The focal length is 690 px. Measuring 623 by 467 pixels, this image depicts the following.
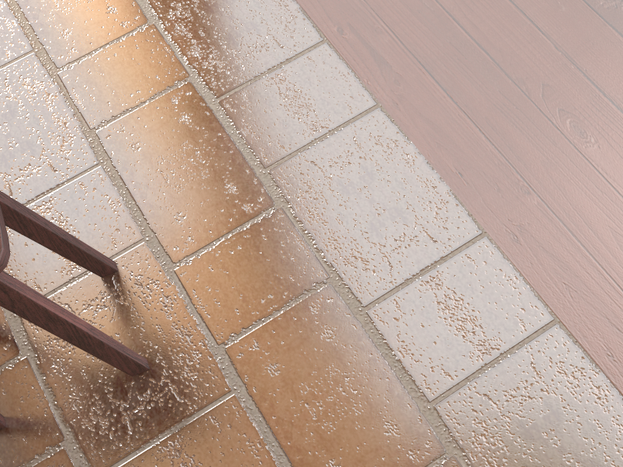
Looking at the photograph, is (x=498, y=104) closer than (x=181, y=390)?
No

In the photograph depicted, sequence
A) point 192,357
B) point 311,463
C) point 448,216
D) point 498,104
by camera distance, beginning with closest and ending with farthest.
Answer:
point 311,463, point 192,357, point 448,216, point 498,104

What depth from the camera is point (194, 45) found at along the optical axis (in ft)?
7.38

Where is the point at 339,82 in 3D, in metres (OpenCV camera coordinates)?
(0.09, -0.48, 2.17)

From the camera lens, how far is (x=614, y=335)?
1831mm

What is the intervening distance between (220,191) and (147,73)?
508mm

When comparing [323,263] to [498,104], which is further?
[498,104]

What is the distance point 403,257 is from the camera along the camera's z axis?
76.1 inches

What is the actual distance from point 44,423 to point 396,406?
36.1 inches

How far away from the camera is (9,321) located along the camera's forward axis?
74.4 inches

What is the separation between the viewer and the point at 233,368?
1.82 metres

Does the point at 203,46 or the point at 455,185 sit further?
the point at 203,46

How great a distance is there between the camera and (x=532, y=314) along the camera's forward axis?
6.10ft

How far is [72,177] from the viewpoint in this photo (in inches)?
81.4

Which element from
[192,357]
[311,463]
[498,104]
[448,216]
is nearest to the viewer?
[311,463]

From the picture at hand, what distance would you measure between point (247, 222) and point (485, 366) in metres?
0.76

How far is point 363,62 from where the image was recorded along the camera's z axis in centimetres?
220

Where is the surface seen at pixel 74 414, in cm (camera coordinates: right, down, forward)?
(-62, 48, 178)

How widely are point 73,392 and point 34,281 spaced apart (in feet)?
1.16

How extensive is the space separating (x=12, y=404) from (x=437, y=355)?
1132 millimetres

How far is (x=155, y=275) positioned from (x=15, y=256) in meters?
0.42

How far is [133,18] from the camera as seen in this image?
90.7 inches

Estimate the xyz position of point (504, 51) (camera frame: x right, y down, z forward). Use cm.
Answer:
(61, -57, 220)
